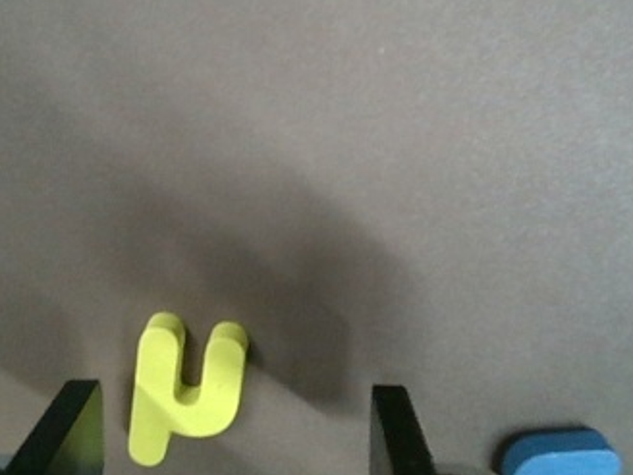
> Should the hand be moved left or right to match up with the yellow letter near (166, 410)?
Left.
